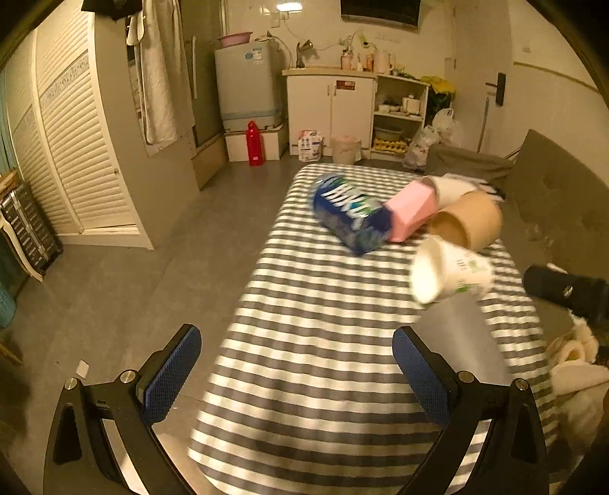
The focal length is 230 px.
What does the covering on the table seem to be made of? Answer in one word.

Fabric

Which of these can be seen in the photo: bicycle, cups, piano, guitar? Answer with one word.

Cups

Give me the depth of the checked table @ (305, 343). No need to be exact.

206 mm.

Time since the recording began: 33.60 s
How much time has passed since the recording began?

33.60 seconds have passed since the recording began.

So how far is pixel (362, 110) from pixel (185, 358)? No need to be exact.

2057 mm.

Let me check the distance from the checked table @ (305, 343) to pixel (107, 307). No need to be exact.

1112 mm.

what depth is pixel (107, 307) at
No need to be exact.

833 mm.

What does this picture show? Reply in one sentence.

A gripper is held over a table with a checked cloth, where several cups and a blue can-shaped item lie, in a room with white cabinets.

